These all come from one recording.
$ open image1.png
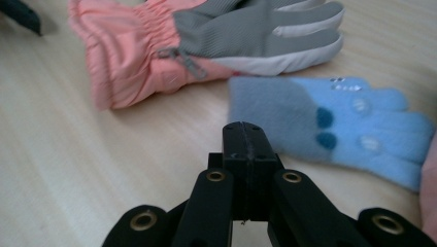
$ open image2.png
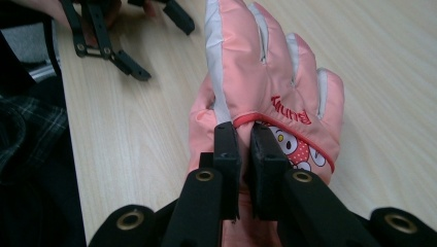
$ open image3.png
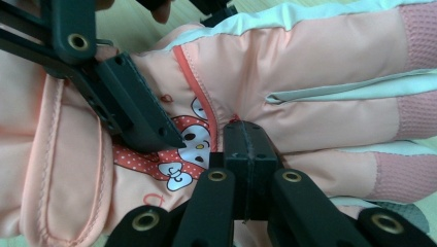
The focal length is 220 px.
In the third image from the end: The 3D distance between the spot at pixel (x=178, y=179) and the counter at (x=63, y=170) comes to 7.7 centimeters.
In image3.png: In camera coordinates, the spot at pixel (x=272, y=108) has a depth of 10.9 centimeters.
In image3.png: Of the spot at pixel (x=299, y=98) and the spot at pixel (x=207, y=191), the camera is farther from the spot at pixel (x=299, y=98).
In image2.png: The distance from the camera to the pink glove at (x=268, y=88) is 11.2 centimeters.
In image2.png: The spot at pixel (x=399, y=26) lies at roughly 24.9 centimeters from the camera.
